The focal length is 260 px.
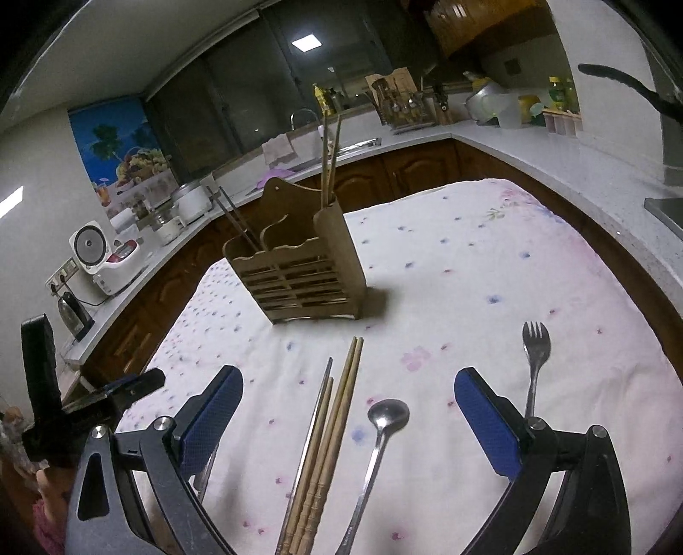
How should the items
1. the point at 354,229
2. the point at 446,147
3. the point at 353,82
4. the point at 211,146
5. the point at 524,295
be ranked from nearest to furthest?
1. the point at 524,295
2. the point at 354,229
3. the point at 446,147
4. the point at 353,82
5. the point at 211,146

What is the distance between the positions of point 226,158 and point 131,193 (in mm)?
855

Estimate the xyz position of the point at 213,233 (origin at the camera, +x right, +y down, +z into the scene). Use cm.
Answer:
(-82.2, -36.3, 144.0)

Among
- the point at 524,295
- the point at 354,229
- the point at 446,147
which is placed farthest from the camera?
the point at 446,147

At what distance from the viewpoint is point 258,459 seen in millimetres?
210

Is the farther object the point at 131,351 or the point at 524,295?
the point at 131,351

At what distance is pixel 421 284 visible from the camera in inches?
12.94

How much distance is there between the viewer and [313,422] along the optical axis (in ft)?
0.750

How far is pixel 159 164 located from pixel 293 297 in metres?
2.377

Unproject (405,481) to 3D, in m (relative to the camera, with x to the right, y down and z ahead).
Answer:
(0.044, 0.143, 0.158)

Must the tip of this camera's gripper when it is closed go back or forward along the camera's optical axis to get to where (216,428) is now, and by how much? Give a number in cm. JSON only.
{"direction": "back", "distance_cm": 4.9}

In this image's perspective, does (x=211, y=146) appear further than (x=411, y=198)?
Yes

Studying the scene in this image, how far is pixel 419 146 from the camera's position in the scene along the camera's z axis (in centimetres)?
106.0

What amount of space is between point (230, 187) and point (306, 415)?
207.1 centimetres

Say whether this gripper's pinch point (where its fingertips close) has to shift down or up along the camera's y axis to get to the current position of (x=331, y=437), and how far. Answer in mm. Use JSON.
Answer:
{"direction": "down", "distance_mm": 92}

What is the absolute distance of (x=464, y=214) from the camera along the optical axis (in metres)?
0.428

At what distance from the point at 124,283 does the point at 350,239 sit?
1259mm

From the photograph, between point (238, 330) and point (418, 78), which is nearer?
point (238, 330)

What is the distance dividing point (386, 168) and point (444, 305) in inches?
41.88

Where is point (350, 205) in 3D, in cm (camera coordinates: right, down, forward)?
(1.7, -44.7, 129.8)

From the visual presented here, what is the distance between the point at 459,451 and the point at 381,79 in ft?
5.456

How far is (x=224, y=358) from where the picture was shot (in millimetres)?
351

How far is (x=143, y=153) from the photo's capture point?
149.1 cm

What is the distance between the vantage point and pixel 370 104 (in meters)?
1.375

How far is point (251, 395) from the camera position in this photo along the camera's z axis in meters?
0.281

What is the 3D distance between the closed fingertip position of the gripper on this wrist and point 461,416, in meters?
0.125

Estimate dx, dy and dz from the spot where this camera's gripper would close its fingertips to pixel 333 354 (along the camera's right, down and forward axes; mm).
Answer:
(-17, 33, 162)
